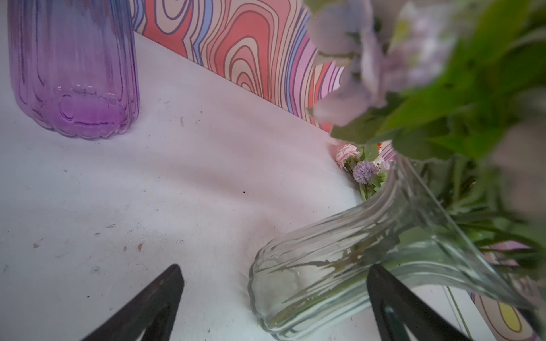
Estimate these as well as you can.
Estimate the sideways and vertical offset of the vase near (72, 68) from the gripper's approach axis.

181 millimeters to the left, 86 millimeters up

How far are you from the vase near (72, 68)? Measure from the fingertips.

Roughly 238 millimeters

